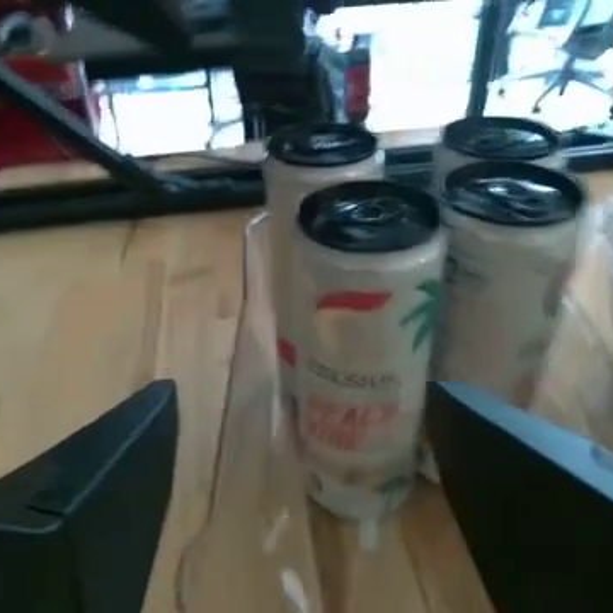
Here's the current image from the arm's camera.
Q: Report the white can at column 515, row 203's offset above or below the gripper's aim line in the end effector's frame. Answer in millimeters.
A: Shift 20 mm up.
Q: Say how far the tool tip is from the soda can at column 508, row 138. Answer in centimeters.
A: Roughly 19.2 cm.
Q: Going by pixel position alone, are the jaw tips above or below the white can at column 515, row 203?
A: In the photo, the jaw tips are below the white can at column 515, row 203.
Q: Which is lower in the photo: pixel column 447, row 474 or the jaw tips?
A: Pixel column 447, row 474 is lower in the photo.
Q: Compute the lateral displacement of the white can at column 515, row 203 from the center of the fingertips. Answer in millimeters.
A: That's 82 mm right.
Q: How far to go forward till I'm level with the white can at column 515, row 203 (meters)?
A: Estimated 0.104 m.
